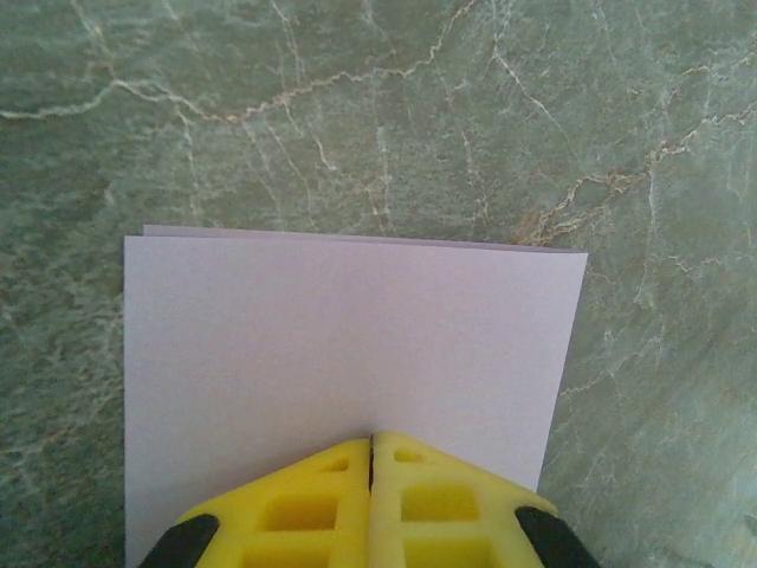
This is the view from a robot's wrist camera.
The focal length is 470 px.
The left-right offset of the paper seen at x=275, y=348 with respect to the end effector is 1.7 cm to the left.
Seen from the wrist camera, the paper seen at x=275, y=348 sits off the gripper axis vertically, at 3.0 cm up.
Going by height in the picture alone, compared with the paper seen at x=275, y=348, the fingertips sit lower.
